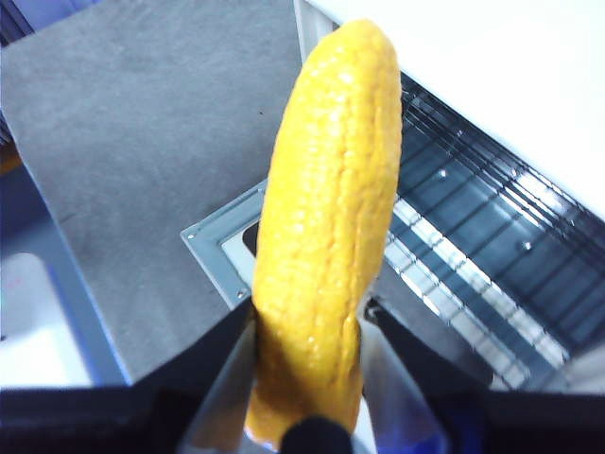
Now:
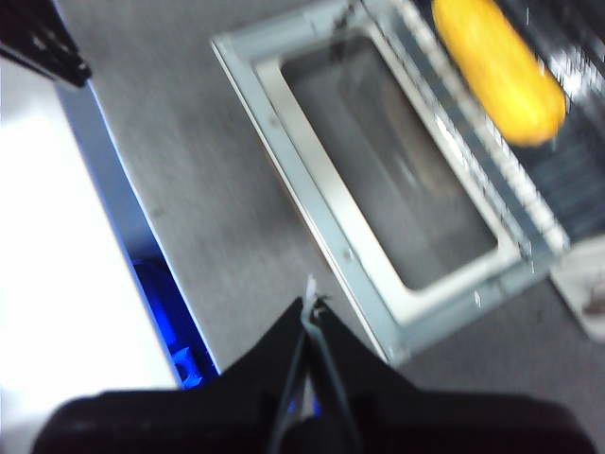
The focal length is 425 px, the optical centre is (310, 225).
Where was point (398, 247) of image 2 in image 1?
hidden
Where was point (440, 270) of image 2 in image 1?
hidden
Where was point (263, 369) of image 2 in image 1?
on the gripper
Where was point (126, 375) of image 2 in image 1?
out of view
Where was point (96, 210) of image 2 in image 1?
hidden
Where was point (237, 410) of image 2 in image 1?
on the gripper
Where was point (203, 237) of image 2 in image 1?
hidden
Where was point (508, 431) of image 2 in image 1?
on the gripper
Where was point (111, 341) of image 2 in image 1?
out of view
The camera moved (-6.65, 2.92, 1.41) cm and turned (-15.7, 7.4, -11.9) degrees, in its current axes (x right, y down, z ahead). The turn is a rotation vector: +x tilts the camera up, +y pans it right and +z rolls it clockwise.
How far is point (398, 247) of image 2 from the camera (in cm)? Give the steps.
Same point in image 1: hidden, so can't triangulate
Estimated depth ≈ 36.3 cm
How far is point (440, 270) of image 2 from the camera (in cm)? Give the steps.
Same point in image 1: hidden, so can't triangulate
Estimated depth ≈ 36.3 cm
